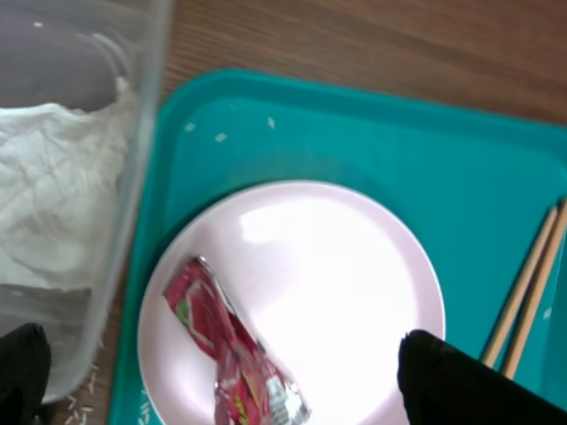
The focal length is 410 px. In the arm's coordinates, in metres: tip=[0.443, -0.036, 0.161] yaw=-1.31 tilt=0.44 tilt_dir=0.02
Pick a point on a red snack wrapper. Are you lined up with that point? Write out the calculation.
Red snack wrapper: at (260, 401)
Spot straight below the gripper: (197, 248)
Gap right in the picture: about 0.037 m
Gap up in the picture: about -0.090 m
Picture right, in the arm's axes = (cos(yaw), sin(yaw)) = (cos(-1.31), sin(-1.31)) = (0.258, -0.966)
Picture up, in the arm's axes = (-sin(yaw), cos(yaw)) = (0.966, 0.258)
Move = gap right * picture right + gap up * picture up = 0.037 * (0.258, -0.966) + (-0.090) * (0.966, 0.258) = (-0.077, -0.059) m
New position = tip + move = (0.443, -0.036) + (-0.077, -0.059) = (0.366, -0.095) m
Distance to move = sqrt((-0.077)^2 + (-0.059)^2) = 0.097 m
Lined up (within 0.02 m)? 0.097 >= 0.02, so no
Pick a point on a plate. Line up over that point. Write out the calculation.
Plate: at (317, 257)
Spot straight below the gripper: (197, 248)
Gap right in the picture: about 0.075 m
Gap up in the picture: about -0.007 m
Picture right, in the arm's axes = (cos(yaw), sin(yaw)) = (cos(-1.31), sin(-1.31)) = (0.258, -0.966)
Picture up, in the arm's axes = (-sin(yaw), cos(yaw)) = (0.966, 0.258)
Move = gap right * picture right + gap up * picture up = 0.075 * (0.258, -0.966) + (-0.007) * (0.966, 0.258) = (0.013, -0.074) m
New position = tip + move = (0.443, -0.036) + (0.013, -0.074) = (0.456, -0.110) m
Distance to move = sqrt(0.013^2 + (-0.074)^2) = 0.075 m
Already lined up (within 0.02 m)? 0.075 >= 0.02, so no
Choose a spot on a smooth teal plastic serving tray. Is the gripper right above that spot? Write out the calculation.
Smooth teal plastic serving tray: at (468, 170)
Spot straight below the gripper: (197, 248)
Gap right in the picture: about 0.182 m
Gap up in the picture: about 0.051 m
Picture right, in the arm's axes = (cos(yaw), sin(yaw)) = (cos(-1.31), sin(-1.31)) = (0.258, -0.966)
Picture up, in the arm's axes = (-sin(yaw), cos(yaw)) = (0.966, 0.258)
Move = gap right * picture right + gap up * picture up = 0.182 * (0.258, -0.966) + 0.051 * (0.966, 0.258) = (0.096, -0.163) m
New position = tip + move = (0.443, -0.036) + (0.096, -0.163) = (0.539, -0.199) m
Distance to move = sqrt(0.096^2 + (-0.163)^2) = 0.189 m
Lined up (within 0.02 m)? 0.189 >= 0.02, so no
